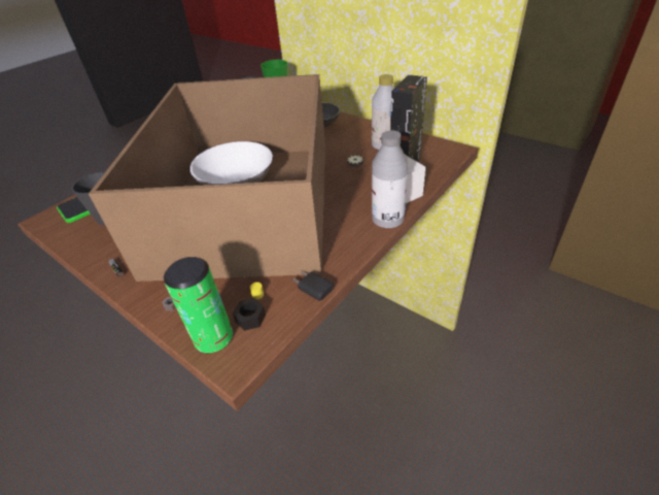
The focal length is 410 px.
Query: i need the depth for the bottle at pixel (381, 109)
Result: 0.872 m.
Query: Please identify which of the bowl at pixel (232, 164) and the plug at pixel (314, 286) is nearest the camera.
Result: I'd say the plug.
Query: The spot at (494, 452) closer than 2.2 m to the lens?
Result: Yep
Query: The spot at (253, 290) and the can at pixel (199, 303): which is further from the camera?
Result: That's the spot at (253, 290).
